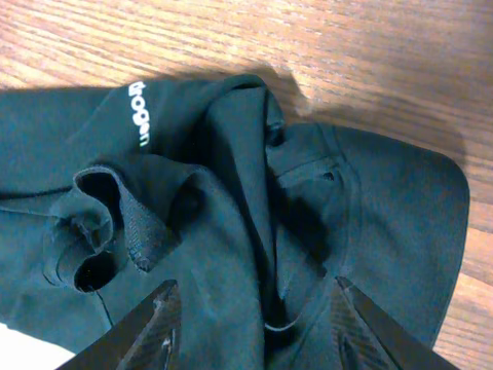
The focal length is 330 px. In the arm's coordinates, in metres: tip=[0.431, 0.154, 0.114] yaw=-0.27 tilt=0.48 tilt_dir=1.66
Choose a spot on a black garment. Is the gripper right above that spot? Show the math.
Black garment: pixel (221, 200)
Spot straight below the gripper: (283, 250)
Error right in the picture: about -0.029 m
Error up in the picture: about 0.027 m
Picture right, in the arm's axes = (cos(yaw), sin(yaw)) = (cos(-0.27), sin(-0.27)) = (0.964, -0.267)
Picture up, in the arm's axes = (-sin(yaw), cos(yaw)) = (0.267, 0.964)
Move = error right * picture right + error up * picture up = -0.029 * (0.964, -0.267) + 0.027 * (0.267, 0.964) = (-0.021, 0.034) m
New position = tip + move = (0.431, 0.154) + (-0.021, 0.034) = (0.410, 0.188) m
Length of the move = sqrt((-0.021)^2 + 0.034^2) = 0.040 m
Lined up (within 0.02 m)? 0.040 >= 0.02, so no
